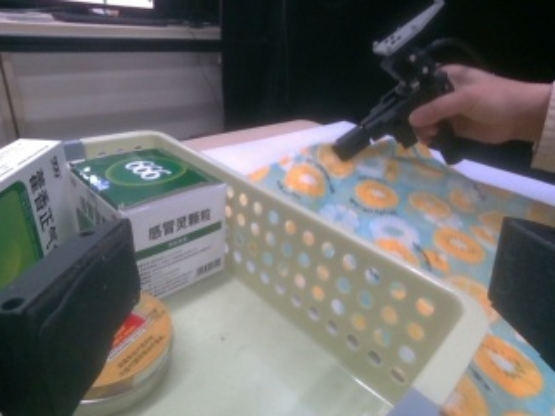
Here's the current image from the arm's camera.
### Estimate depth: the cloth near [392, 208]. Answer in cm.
Roughly 40.7 cm from the viewpoint.

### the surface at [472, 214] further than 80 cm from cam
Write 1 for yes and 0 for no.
0

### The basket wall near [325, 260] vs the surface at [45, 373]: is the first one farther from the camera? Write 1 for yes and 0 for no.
1

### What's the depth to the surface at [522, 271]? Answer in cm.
It's roughly 8.2 cm from the lens.

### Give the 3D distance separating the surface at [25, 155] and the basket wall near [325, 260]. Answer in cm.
Roughly 19.3 cm.

